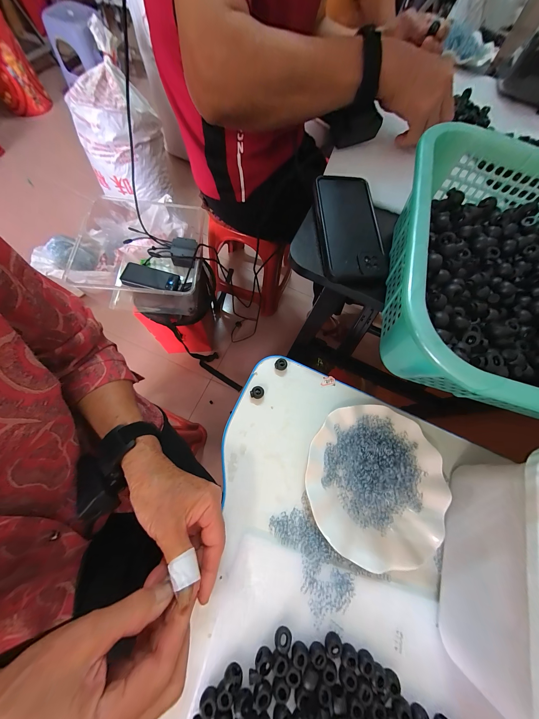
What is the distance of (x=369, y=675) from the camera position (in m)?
0.232

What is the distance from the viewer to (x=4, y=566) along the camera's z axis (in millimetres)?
224

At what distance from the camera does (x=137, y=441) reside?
247 millimetres

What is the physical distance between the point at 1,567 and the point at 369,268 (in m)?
0.504

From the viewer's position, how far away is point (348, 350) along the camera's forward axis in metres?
0.499

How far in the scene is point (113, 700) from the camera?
14.7cm

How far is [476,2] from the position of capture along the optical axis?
1.171 m

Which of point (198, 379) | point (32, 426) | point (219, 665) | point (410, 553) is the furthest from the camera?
point (198, 379)

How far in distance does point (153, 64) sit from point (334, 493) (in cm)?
179.0

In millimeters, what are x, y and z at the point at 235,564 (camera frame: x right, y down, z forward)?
(-39, 238, 262)

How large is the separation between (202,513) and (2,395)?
19.3 centimetres

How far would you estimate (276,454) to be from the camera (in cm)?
30.5

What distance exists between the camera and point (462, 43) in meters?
0.503

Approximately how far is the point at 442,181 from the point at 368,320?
0.218 m

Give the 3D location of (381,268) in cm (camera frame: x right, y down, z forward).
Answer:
(14.0, -11.4, 28.3)

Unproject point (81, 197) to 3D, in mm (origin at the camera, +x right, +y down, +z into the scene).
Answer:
(-1105, -952, 1334)

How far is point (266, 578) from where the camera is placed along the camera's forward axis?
256 mm

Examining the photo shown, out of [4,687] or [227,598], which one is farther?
[227,598]

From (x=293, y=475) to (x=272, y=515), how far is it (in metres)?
0.053

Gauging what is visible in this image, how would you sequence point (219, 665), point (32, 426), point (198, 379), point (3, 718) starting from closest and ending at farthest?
1. point (3, 718)
2. point (32, 426)
3. point (219, 665)
4. point (198, 379)

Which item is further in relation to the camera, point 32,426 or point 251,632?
point 251,632

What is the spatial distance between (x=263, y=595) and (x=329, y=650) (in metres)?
0.082

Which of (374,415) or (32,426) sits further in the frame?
(374,415)
